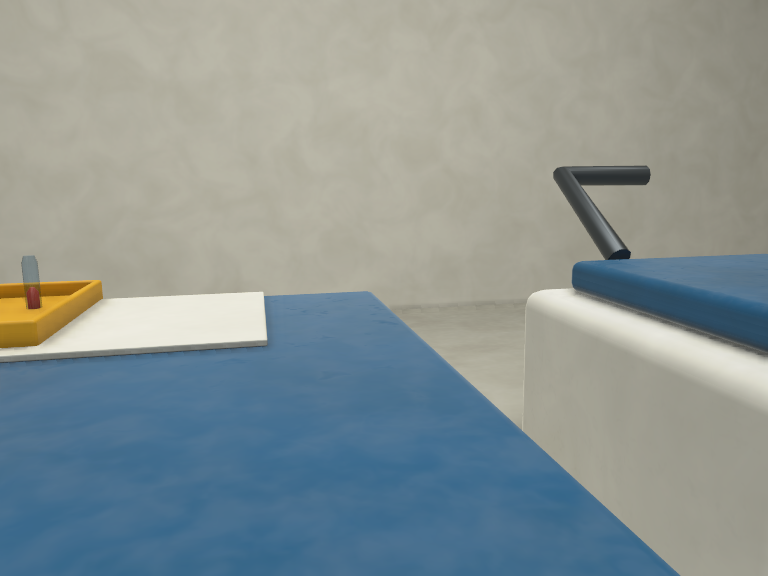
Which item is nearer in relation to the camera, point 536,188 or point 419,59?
point 419,59

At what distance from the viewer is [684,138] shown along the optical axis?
17.527ft

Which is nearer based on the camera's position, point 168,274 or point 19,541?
point 19,541

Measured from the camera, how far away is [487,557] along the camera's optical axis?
0.901 feet

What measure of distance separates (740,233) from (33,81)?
19.582ft

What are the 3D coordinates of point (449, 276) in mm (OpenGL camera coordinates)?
(549, 96, -5105)

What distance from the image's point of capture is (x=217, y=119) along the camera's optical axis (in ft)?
14.872

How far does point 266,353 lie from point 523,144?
4784 mm

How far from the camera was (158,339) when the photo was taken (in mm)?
642

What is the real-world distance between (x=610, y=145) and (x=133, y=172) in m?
3.868

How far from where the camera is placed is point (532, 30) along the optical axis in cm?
491.0

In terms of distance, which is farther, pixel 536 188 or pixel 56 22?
pixel 536 188

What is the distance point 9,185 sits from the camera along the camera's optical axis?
432.1 centimetres

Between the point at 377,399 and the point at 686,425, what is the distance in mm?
1031

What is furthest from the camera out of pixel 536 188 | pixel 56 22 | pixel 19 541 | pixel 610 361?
pixel 536 188

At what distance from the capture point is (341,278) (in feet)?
16.140

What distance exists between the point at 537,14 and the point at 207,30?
258.2 cm

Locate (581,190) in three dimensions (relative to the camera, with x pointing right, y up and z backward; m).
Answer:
(0.714, 0.352, -2.201)

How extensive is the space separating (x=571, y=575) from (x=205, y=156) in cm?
465.8

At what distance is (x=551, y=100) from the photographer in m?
5.038

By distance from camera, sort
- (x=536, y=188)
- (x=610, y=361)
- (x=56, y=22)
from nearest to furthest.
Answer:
1. (x=610, y=361)
2. (x=56, y=22)
3. (x=536, y=188)

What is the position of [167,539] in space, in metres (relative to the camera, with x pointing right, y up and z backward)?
(-0.104, -0.120, -0.292)

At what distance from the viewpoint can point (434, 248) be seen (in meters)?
5.038
